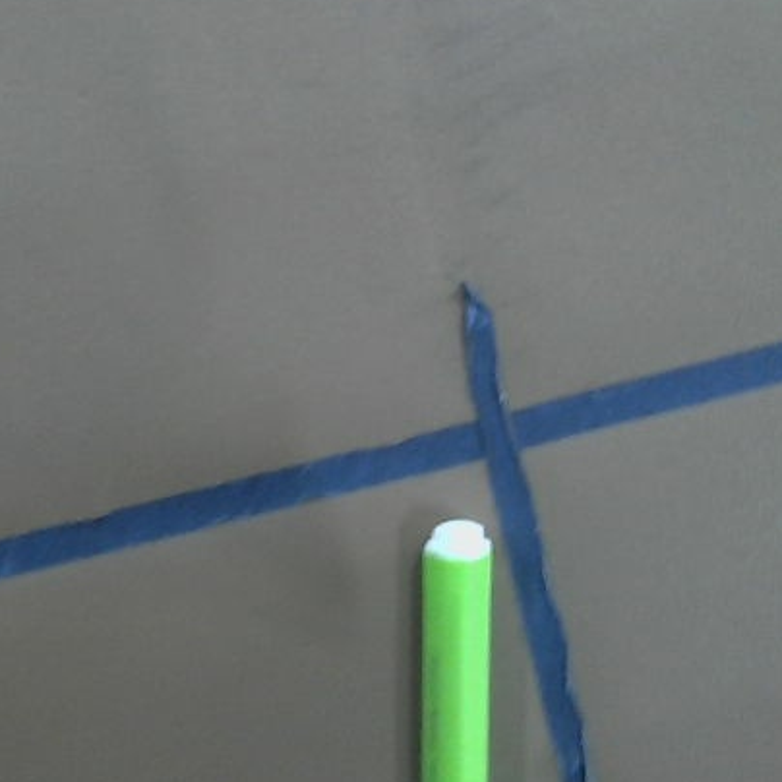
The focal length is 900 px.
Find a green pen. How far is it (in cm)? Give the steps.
Pixel: (459, 548)
Endpoints: (423, 679), (489, 679)
Apparent size = 489 - 423 = 66 px
Actual size ~ 1.6 cm
Depth = focal length * actual size / apparent size = 900 * 1.6 / 66 = 21.8 cm
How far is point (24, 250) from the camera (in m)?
0.222
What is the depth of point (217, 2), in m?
0.220
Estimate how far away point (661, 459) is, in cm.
22.4
